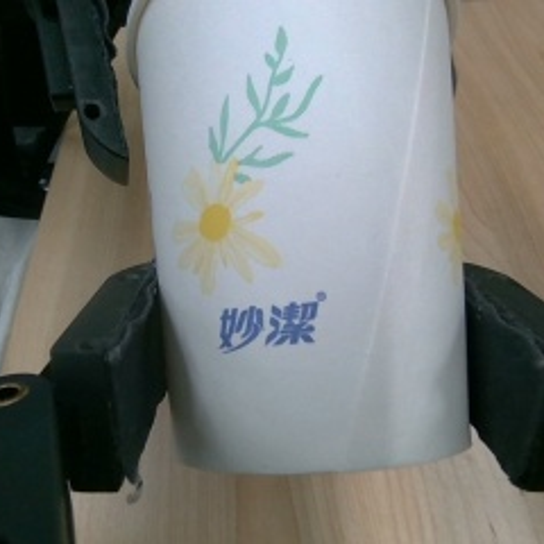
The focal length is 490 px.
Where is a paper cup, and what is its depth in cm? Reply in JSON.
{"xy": [295, 89], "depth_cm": 7.1}
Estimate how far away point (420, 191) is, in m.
0.075
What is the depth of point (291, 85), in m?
0.071
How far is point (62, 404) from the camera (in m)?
0.067
